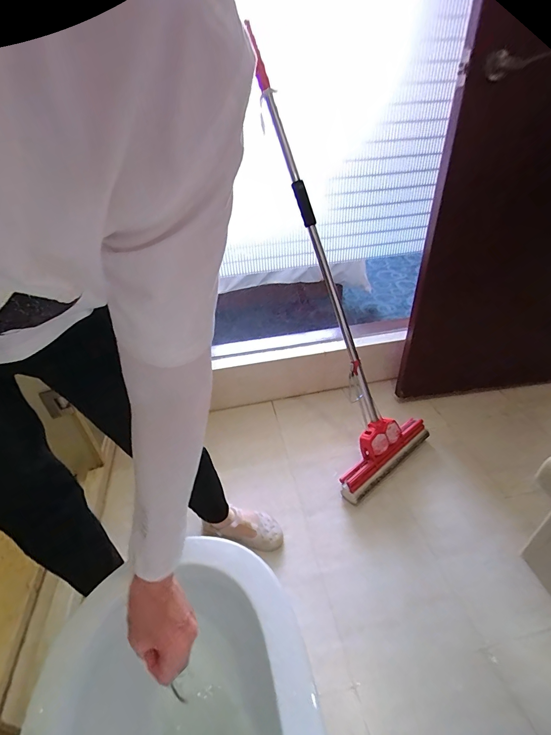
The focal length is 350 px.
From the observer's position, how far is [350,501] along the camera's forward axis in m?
1.016

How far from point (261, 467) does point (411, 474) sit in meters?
0.487

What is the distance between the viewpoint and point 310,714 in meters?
0.389

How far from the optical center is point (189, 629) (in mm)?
384

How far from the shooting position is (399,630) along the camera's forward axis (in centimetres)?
78.6

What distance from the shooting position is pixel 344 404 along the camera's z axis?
52.83 inches

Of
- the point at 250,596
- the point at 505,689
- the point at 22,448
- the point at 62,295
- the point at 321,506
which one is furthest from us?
the point at 321,506

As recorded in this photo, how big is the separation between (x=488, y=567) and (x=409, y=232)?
35.39 inches

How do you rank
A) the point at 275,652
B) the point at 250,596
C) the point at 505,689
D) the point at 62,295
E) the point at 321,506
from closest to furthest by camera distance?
1. the point at 62,295
2. the point at 275,652
3. the point at 250,596
4. the point at 505,689
5. the point at 321,506

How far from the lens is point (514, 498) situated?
1.013 metres

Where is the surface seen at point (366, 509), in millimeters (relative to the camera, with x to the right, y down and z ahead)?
(261, 406, 994)

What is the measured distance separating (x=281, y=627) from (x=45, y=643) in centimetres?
65.1

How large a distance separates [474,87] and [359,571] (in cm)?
111.3

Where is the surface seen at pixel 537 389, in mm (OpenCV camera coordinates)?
(1017, 85, 1348)

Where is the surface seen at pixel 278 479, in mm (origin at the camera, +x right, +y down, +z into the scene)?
(10, 354, 1100)

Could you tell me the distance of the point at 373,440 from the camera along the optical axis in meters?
1.048

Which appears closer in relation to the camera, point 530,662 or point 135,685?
point 135,685

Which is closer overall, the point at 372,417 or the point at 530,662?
the point at 530,662

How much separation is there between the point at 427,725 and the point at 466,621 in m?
0.214

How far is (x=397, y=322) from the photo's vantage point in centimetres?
132.8

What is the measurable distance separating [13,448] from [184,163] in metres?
0.566

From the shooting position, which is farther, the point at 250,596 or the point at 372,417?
the point at 372,417

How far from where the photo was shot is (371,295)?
76.55 inches
